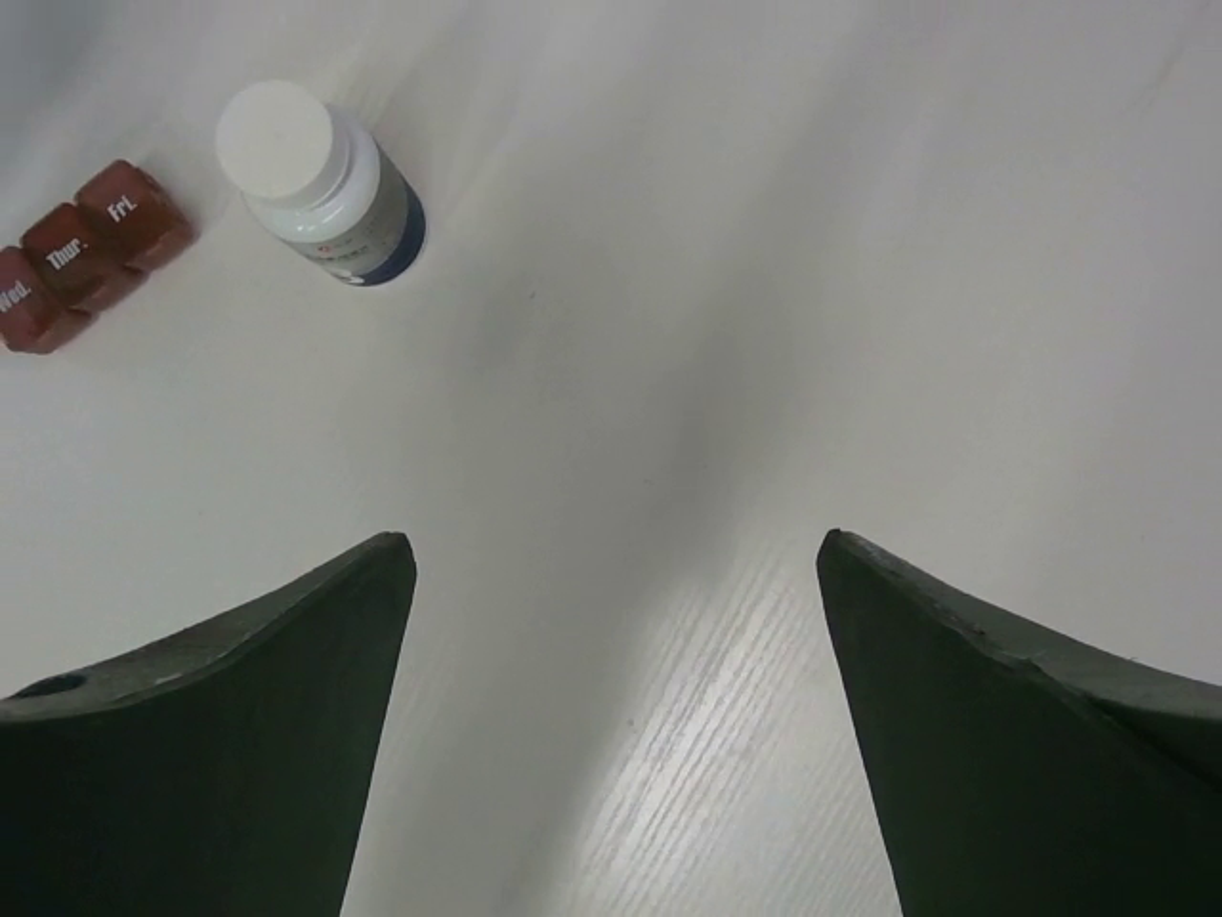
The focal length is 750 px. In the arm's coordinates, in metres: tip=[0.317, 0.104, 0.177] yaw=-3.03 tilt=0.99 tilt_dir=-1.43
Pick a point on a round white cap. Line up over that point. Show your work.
Round white cap: pixel (281, 151)
Going straight down, the gripper lands at: (633, 542)
Offset right in the image: about -0.110 m
Offset up in the image: about 0.124 m
Image right, in the arm's axes = (cos(yaw), sin(yaw)) = (cos(-3.03), sin(-3.03)) = (-0.994, -0.111)
Image up, in the arm's axes = (-sin(yaw), cos(yaw)) = (0.111, -0.994)
Move = offset right * image right + offset up * image up = -0.110 * (-0.994, -0.111) + 0.124 * (0.111, -0.994) = (0.123, -0.111) m
New position = tip + move = (0.317, 0.104) + (0.123, -0.111) = (0.440, -0.007) m
Distance to move = sqrt(0.123^2 + (-0.111)^2) = 0.166 m
Already lined up (within 0.02 m)? 0.166 >= 0.02, so no
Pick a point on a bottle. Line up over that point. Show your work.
Bottle: pixel (316, 180)
Going straight down, the gripper lands at: (633, 542)
Offset right in the image: about -0.099 m
Offset up in the image: about 0.116 m
Image right, in the arm's axes = (cos(yaw), sin(yaw)) = (cos(-3.03), sin(-3.03)) = (-0.994, -0.111)
Image up, in the arm's axes = (-sin(yaw), cos(yaw)) = (0.111, -0.994)
Move = offset right * image right + offset up * image up = -0.099 * (-0.994, -0.111) + 0.116 * (0.111, -0.994) = (0.111, -0.104) m
New position = tip + move = (0.317, 0.104) + (0.111, -0.104) = (0.428, 0.000) m
Distance to move = sqrt(0.111^2 + (-0.104)^2) = 0.152 m
Already lined up (within 0.02 m)? 0.152 >= 0.02, so no
